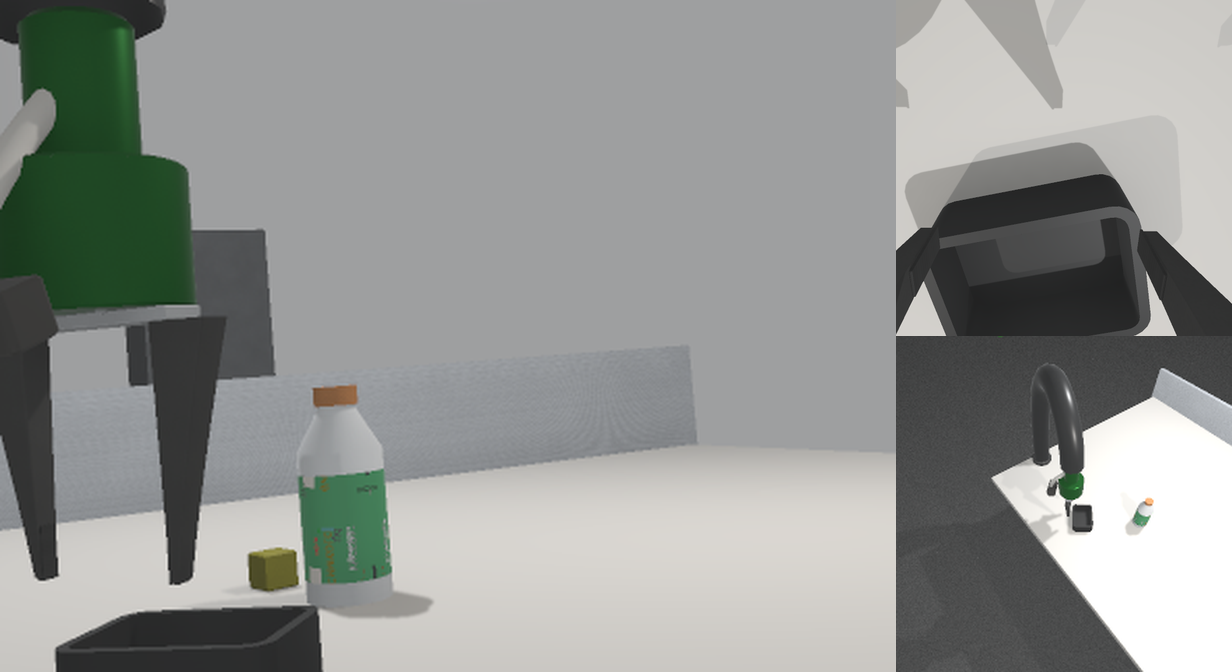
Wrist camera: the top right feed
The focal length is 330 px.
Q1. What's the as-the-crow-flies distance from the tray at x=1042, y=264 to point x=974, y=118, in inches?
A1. 3.7

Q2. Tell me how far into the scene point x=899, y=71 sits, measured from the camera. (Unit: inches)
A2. 6.1

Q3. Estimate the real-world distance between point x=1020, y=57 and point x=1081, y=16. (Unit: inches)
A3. 1.3

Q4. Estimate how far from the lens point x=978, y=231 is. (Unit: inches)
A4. 5.7

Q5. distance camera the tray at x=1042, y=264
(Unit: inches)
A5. 7.7

